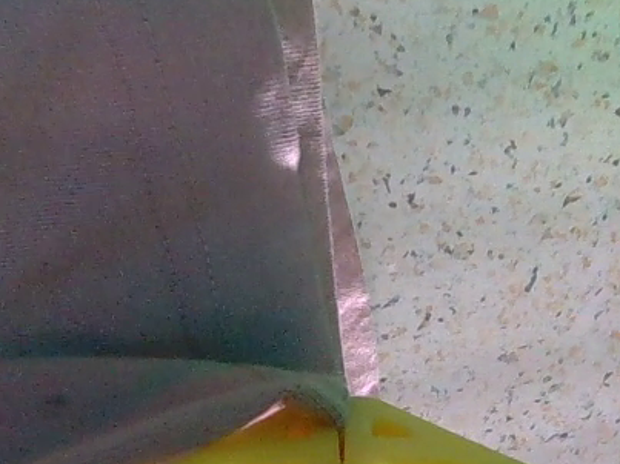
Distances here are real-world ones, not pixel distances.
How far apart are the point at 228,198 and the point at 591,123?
0.09 metres

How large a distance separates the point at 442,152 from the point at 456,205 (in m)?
0.01

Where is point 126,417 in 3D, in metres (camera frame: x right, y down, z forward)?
(-0.037, 0.037, 0.124)

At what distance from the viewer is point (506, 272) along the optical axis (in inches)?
6.28

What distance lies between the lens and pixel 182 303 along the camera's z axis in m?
0.13

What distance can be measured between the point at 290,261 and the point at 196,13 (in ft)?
0.18

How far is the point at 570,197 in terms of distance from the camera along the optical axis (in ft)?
0.51

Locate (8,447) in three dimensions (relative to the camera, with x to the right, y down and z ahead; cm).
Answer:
(-6.1, 4.4, 12.6)

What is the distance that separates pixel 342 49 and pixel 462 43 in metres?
0.03

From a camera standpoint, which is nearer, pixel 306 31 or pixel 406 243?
pixel 306 31

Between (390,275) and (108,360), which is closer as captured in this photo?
(108,360)

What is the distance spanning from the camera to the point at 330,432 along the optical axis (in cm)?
7.9

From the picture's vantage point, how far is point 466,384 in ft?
0.56

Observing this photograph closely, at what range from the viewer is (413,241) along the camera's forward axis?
0.15 meters

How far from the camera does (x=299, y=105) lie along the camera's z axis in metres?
0.12

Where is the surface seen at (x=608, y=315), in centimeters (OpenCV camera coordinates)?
(9.0, 2.5, 17.9)

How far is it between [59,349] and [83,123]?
0.155 feet

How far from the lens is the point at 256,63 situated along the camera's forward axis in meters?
0.12

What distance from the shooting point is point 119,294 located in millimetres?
125
